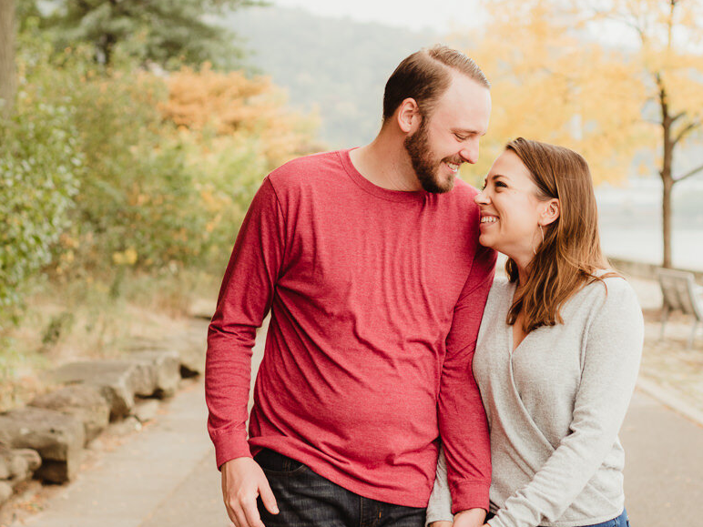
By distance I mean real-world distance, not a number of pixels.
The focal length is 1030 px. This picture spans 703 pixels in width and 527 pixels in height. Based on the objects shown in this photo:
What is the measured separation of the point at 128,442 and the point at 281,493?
6.11 metres

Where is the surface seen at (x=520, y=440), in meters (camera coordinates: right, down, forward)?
(0.37, 0.39, 2.23)

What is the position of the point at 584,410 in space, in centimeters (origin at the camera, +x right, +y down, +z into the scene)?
(49, 31, 214)

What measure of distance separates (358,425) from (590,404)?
0.50m

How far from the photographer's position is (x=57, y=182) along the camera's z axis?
9.29 meters

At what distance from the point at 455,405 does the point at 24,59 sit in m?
13.5

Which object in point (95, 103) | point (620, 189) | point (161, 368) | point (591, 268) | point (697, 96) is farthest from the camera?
point (620, 189)

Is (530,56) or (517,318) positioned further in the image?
(530,56)

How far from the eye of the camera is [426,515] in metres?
2.24

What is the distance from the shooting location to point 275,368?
7.75ft

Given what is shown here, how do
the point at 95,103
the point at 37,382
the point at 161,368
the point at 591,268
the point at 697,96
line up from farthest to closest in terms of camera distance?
1. the point at 697,96
2. the point at 95,103
3. the point at 161,368
4. the point at 37,382
5. the point at 591,268

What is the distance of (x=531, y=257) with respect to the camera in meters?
2.30

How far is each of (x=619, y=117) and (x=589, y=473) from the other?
16796mm

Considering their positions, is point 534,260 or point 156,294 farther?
point 156,294

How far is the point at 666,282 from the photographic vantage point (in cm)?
1452

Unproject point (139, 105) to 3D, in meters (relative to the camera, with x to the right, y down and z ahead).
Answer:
(-3.02, -2.27, 15.17)

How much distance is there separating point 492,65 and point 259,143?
529 cm

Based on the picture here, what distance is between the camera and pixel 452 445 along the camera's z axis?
2.24 metres

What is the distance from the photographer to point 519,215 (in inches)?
89.4

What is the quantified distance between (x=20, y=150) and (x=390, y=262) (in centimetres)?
711

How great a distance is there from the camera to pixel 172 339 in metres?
11.7

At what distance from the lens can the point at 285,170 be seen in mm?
2397
